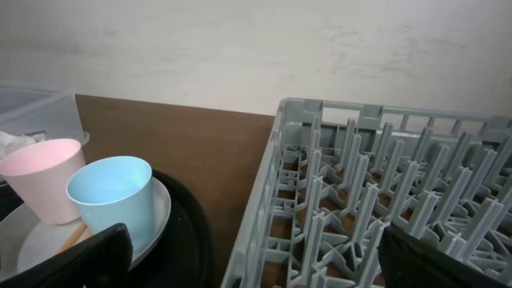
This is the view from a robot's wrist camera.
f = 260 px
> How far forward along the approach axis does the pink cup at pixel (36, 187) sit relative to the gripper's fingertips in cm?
Around 15.3 centimeters to go.
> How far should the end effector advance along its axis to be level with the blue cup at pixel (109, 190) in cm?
16.8 centimeters from the fingertips.
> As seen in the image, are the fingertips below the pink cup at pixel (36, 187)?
Yes.
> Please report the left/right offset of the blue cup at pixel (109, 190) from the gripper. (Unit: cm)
16.3 centimeters to the left, more or less.
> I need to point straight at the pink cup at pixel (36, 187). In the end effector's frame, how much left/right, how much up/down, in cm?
Go 23.0 centimeters to the left and 8.3 centimeters down.
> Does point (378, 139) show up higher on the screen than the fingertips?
Yes.
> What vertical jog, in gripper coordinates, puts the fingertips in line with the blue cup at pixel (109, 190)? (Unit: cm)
The gripper's vertical error to the blue cup at pixel (109, 190), expressed in its own frame, is 9.7 centimeters down.
